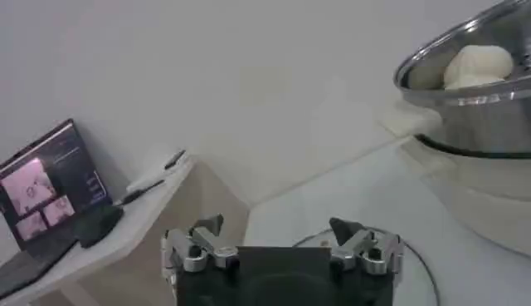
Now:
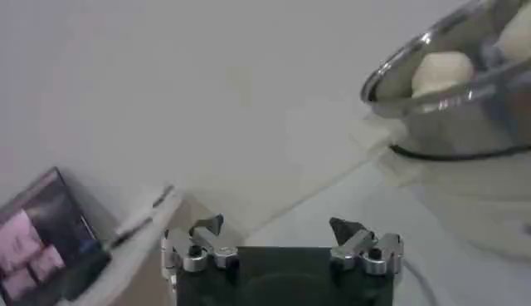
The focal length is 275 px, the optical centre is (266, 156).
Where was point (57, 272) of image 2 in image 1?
[67, 218]
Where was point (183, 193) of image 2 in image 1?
[195, 158]
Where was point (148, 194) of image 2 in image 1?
[160, 156]
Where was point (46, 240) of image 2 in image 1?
[58, 189]
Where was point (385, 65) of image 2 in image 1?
[421, 51]
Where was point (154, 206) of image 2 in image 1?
[166, 168]
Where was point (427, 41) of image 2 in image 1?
[469, 31]
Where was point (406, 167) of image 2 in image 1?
[431, 158]
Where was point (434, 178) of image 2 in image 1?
[458, 171]
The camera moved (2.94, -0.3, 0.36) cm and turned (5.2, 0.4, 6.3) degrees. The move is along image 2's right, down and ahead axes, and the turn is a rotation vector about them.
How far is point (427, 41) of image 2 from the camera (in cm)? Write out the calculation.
Same point in image 1: (469, 31)
Lens distortion: small
Without the rotation = (469, 31) rotated by (-5.2, -0.4, -6.3) degrees = (445, 40)
Shift in x = 445 - 427 = 18 px
Pixels from centre = 445 - 266 = 179 px
Depth = (focal length * move right - pixels from centre * move ahead) / shift = (275 * 2.94 - 179 * 0.36) / 18 = (808.5 - 64.44) / 18 = 744.06 / 18 = 41.3 cm
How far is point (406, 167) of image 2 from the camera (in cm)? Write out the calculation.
Same point in image 1: (431, 158)
Lens distortion: small
Without the rotation = (431, 158) rotated by (-5.2, -0.4, -6.3) degrees = (429, 165)
Shift in x = 429 - 406 = 23 px
Pixels from centre = 429 - 266 = 163 px
Depth = (focal length * move right - pixels from centre * move ahead) / shift = (275 * 2.94 - 163 * 0.36) / 23 = (808.5 - 58.68) / 23 = 749.82 / 23 = 32.6 cm
